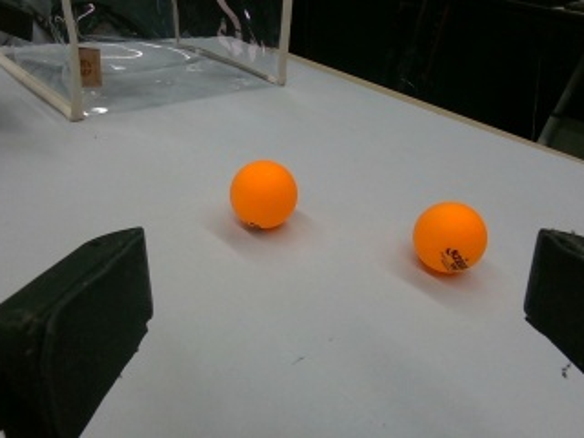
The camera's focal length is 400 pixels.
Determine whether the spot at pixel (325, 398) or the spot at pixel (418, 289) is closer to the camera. The spot at pixel (325, 398)
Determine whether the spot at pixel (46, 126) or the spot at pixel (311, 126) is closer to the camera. The spot at pixel (46, 126)
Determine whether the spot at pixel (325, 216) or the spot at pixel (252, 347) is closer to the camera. The spot at pixel (252, 347)
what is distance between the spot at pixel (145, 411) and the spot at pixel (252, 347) 5 cm
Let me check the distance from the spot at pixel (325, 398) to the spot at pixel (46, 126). 31 cm
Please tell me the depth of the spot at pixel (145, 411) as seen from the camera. 15 cm
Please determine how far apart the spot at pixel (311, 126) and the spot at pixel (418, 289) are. 22 cm
